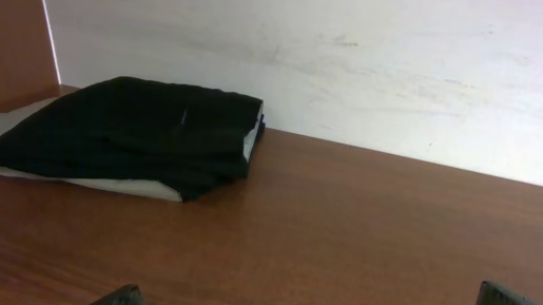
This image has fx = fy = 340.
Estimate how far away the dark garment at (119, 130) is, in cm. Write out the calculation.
Actual span ≈ 25.9 cm
Edge pixels: (30, 116), (242, 151)
Span in pixels = √((242 − 30)² + (151 − 116)²) = 215 px
Depth = focal length × actual span / span in pixels = 340 × 25.9 / 215 = 41.0 cm
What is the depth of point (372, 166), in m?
0.567
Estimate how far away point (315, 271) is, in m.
0.340
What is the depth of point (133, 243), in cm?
33.1
